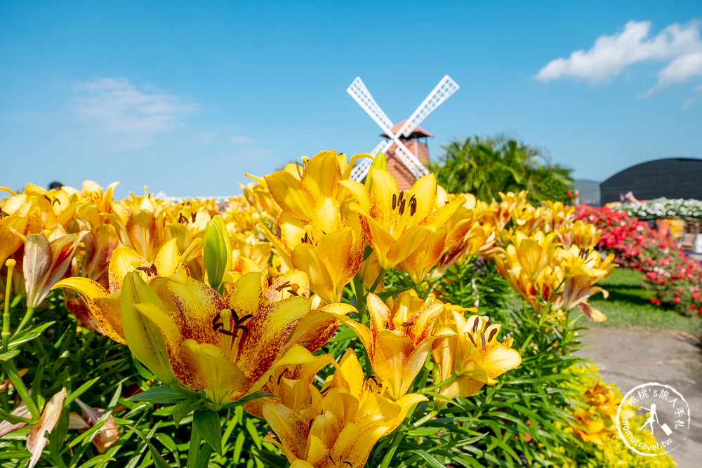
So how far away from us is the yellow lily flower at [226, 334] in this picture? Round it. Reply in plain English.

The yellow lily flower at [226, 334] has a depth from the camera of 35 centimetres.

